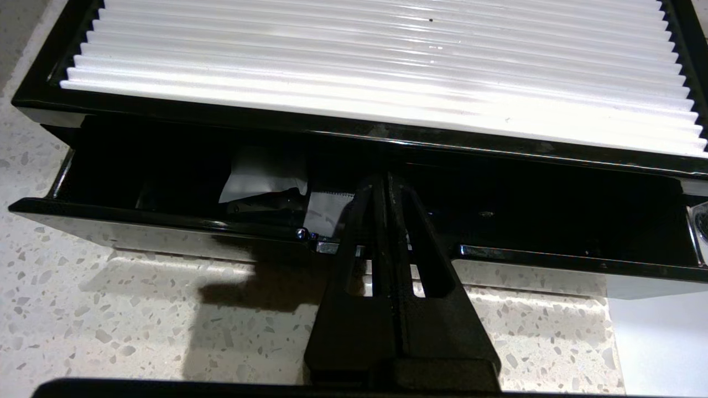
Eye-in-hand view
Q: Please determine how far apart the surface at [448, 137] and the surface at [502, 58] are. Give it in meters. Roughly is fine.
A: 0.04
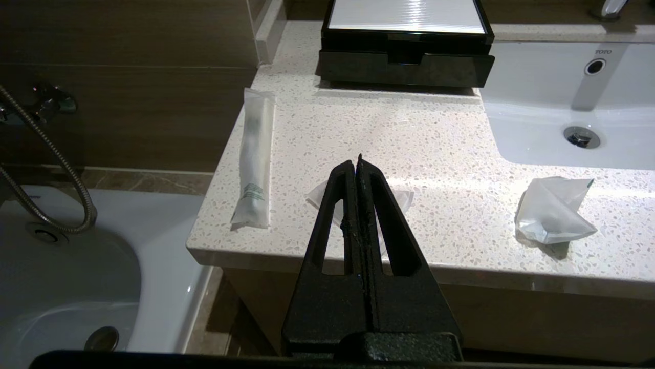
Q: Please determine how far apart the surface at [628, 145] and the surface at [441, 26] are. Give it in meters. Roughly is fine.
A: 0.43
